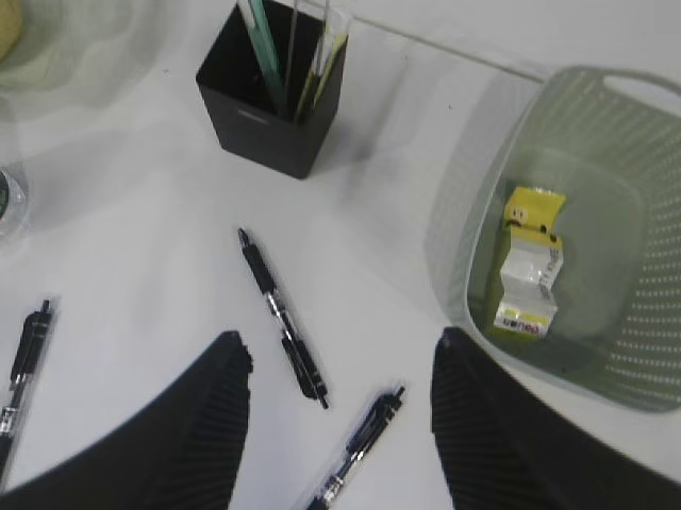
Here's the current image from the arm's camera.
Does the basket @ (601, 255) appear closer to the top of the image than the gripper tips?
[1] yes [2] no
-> 1
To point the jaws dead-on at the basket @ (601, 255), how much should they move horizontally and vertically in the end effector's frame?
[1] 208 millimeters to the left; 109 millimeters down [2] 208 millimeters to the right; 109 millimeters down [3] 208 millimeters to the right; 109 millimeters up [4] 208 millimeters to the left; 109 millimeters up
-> 2
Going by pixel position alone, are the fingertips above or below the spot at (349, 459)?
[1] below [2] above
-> 2
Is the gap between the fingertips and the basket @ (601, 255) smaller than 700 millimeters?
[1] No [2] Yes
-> 2
